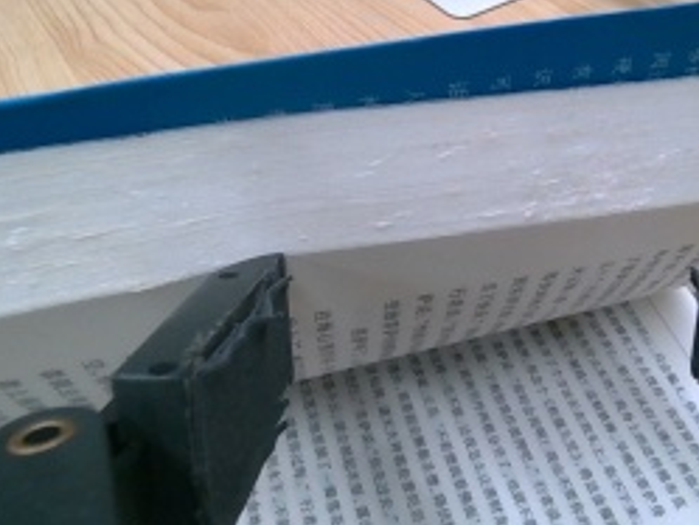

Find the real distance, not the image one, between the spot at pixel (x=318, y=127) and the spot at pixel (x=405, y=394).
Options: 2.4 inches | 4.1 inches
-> 4.1 inches
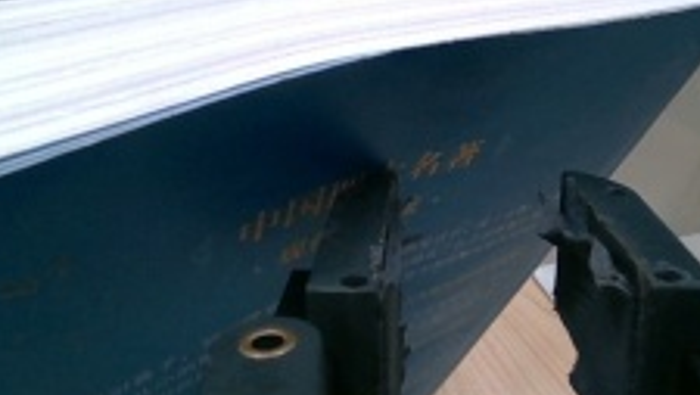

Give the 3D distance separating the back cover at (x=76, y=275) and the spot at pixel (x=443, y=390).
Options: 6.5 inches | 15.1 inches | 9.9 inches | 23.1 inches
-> 9.9 inches
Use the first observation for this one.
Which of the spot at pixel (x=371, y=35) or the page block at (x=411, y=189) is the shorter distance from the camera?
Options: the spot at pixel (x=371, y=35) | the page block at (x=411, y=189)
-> the page block at (x=411, y=189)
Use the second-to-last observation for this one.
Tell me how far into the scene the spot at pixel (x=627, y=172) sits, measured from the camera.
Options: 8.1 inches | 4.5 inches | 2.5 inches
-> 4.5 inches
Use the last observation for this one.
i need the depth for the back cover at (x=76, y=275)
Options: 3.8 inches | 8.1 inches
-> 3.8 inches
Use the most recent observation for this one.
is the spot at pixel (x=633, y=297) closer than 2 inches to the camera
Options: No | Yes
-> No
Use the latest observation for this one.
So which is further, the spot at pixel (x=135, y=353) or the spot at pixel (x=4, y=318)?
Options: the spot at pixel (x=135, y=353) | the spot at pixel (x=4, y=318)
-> the spot at pixel (x=135, y=353)
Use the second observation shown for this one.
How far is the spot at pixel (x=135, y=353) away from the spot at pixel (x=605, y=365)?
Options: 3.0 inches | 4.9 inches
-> 3.0 inches
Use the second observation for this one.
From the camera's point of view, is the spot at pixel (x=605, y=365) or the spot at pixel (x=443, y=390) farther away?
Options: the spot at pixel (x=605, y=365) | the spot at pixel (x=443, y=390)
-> the spot at pixel (x=443, y=390)
